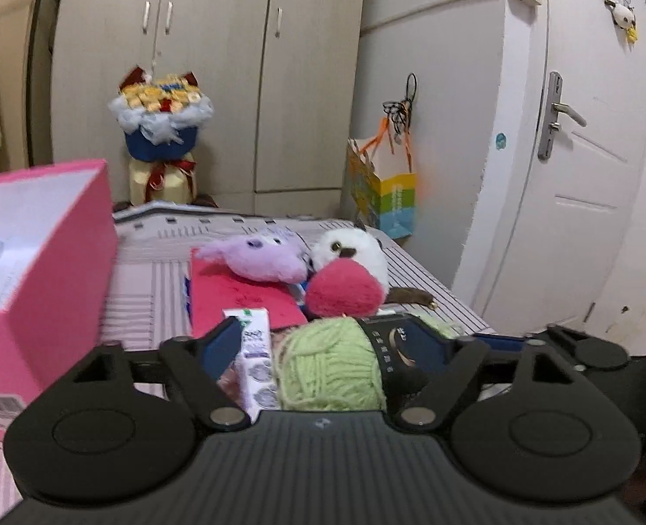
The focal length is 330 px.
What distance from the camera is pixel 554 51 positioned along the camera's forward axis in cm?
49.6

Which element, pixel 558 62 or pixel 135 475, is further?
pixel 558 62

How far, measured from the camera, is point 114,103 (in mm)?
582

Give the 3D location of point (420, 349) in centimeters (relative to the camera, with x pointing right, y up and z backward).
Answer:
(3.8, -3.4, -12.1)

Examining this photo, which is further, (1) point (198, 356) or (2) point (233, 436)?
(1) point (198, 356)

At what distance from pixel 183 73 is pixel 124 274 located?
31.24 inches

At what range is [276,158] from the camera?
3.525 ft

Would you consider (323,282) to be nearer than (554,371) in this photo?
No

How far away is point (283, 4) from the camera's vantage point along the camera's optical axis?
0.807 m

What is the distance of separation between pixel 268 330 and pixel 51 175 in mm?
321

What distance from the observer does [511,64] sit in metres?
0.501

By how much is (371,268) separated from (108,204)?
30.2 cm

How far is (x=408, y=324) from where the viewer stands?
136 mm

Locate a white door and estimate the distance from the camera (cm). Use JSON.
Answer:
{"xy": [587, 160], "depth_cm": 67.5}

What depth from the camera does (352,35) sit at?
0.952 m

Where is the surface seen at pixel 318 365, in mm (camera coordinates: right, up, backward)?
(-2, -55, -167)

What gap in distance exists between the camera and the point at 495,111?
1.801 ft

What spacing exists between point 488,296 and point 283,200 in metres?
0.765
